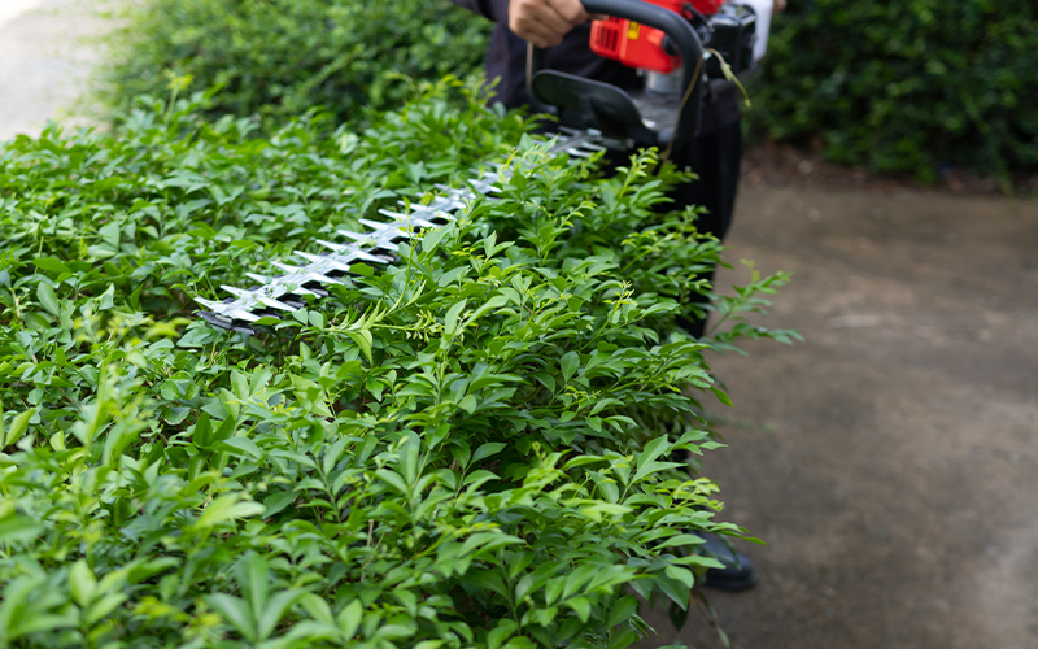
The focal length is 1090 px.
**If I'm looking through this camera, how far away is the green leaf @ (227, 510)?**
Approximately 3.1 ft.

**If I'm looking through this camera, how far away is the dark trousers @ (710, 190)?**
Approximately 6.9 ft.

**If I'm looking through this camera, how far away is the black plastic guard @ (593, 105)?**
Approximately 5.6 ft.

